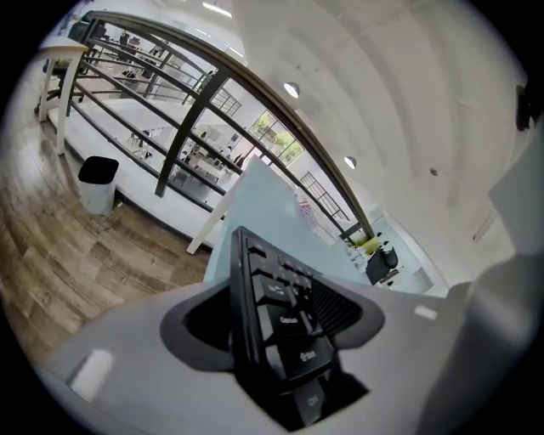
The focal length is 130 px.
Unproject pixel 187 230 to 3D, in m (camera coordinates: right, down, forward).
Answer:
(-0.580, 0.105, 0.761)

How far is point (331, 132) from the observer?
453.9 centimetres

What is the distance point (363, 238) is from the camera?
1.227m

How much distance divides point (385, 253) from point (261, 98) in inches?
69.51

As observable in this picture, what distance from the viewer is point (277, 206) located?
0.323m

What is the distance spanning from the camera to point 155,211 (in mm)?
641

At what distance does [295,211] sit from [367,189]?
5509 millimetres

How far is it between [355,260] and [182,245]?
1.100m

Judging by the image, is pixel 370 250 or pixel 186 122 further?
pixel 370 250

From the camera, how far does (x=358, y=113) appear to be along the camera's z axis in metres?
2.766

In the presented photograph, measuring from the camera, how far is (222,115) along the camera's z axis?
493mm

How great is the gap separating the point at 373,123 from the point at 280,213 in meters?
4.452

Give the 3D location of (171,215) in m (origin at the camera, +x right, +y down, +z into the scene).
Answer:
(-0.683, 0.003, 0.720)

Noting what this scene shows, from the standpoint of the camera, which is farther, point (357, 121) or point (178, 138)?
point (357, 121)

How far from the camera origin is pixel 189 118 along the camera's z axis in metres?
0.470

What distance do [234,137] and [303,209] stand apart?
22.535ft

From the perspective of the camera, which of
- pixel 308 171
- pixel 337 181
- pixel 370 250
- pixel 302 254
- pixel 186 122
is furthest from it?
pixel 308 171

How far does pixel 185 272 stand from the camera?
649 millimetres

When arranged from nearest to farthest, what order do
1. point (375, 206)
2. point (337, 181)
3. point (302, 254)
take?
point (302, 254) → point (337, 181) → point (375, 206)

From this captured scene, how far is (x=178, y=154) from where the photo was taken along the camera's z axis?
57.5cm

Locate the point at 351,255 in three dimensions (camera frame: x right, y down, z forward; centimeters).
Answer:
(46.7, 24.4, 68.8)

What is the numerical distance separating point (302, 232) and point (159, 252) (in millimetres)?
824
